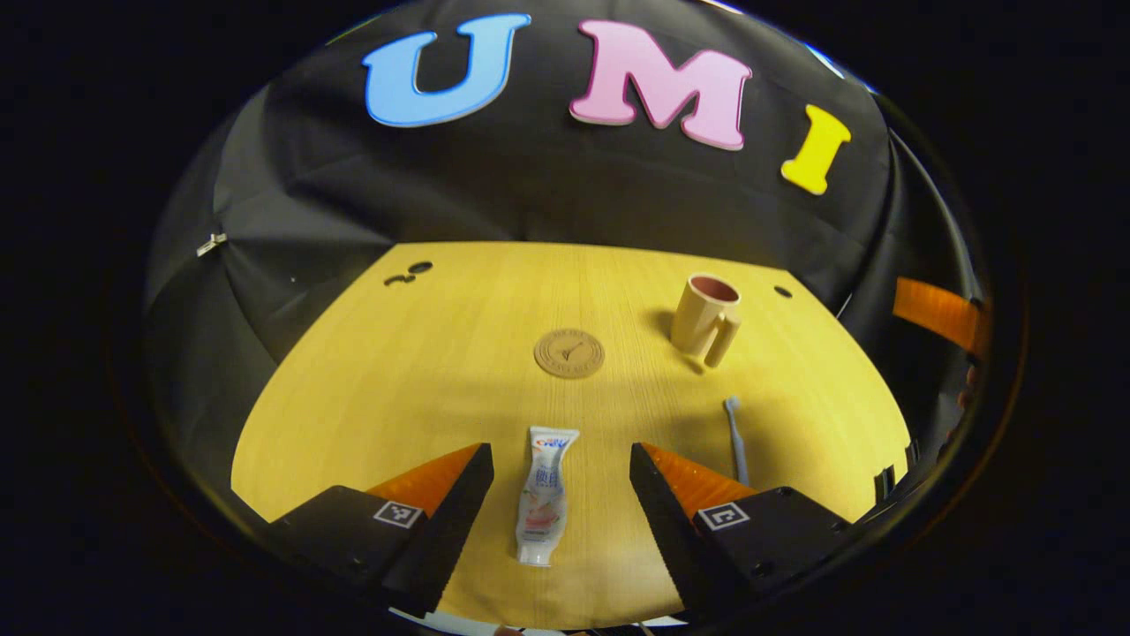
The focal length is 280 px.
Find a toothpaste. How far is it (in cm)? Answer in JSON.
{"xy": [545, 495], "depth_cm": 17.5}
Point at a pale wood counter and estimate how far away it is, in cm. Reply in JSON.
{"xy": [441, 353], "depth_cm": 33.7}
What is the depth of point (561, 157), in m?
0.446
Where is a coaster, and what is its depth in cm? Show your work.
Pixel: (569, 353)
Endpoints: (534, 354), (604, 354)
Apparent size = 604 - 534 = 70 px
Real size ≈ 8.9 cm
Distance = focal length · real size / apparent size = 280 · 8.9 / 70 = 35.6 cm
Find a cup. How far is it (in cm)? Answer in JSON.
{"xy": [704, 316], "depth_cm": 31.5}
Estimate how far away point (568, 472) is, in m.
0.226
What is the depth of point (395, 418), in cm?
25.1
